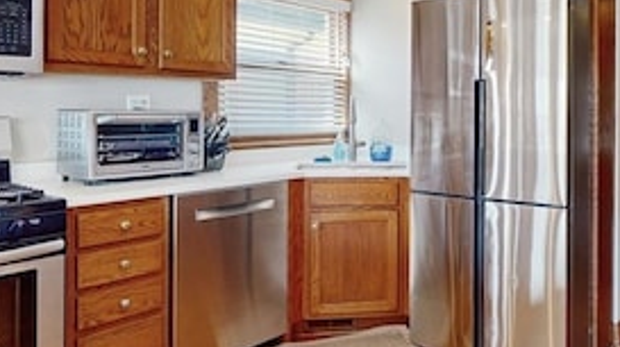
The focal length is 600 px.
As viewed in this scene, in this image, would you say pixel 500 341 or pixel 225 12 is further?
pixel 225 12

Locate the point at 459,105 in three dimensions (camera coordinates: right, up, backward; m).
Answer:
(0.73, 0.33, -2.78)

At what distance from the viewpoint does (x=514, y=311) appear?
2673 millimetres

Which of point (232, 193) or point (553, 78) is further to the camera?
point (232, 193)

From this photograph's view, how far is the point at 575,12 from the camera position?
244cm

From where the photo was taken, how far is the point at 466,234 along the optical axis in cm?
281

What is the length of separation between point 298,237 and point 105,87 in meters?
1.21

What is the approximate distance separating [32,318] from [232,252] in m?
0.85

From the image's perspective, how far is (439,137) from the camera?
2892 millimetres

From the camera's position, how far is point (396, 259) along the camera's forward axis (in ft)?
10.9

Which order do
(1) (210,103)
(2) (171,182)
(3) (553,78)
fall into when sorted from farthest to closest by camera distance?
1. (1) (210,103)
2. (2) (171,182)
3. (3) (553,78)

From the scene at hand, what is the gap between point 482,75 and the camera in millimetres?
2675

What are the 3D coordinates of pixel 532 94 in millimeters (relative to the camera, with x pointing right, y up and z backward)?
(984, 347, -2496)

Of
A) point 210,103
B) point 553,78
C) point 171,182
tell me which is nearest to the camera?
point 553,78

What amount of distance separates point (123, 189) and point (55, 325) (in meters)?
0.57

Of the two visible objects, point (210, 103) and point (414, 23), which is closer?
point (414, 23)

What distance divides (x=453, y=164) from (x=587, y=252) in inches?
29.3

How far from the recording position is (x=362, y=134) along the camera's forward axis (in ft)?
13.7

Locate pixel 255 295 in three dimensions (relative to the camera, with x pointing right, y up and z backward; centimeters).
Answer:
(-23, -58, -311)

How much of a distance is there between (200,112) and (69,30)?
76 centimetres

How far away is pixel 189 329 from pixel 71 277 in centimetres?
59

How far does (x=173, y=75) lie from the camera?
3117 millimetres

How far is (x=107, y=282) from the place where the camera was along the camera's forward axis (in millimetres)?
2621
